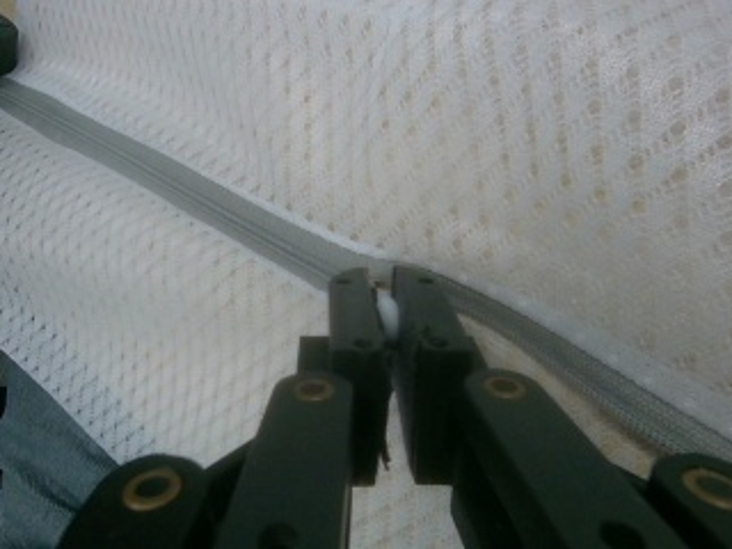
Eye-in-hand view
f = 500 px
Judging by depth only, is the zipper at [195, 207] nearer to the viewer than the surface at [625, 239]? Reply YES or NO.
NO

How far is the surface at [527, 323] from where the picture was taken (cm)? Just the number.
11.5

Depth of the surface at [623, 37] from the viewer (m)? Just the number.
0.123

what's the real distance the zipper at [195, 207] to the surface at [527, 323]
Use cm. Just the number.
12.0

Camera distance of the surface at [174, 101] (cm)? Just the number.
18.6

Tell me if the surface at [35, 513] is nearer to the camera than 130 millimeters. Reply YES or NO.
NO

